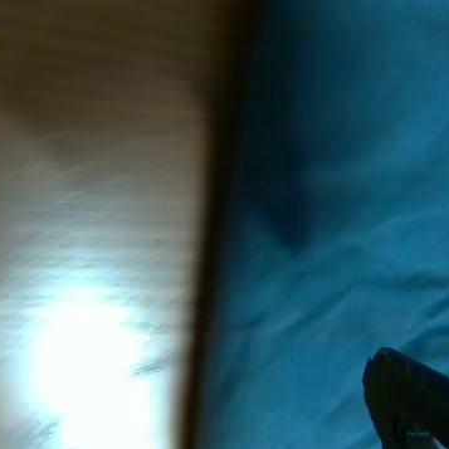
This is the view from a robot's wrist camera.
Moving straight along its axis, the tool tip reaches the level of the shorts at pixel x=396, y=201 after 3.4 in.
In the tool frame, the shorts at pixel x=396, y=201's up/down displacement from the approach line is 0.3 in up.
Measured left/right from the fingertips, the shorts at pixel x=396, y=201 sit 3.7 in right.
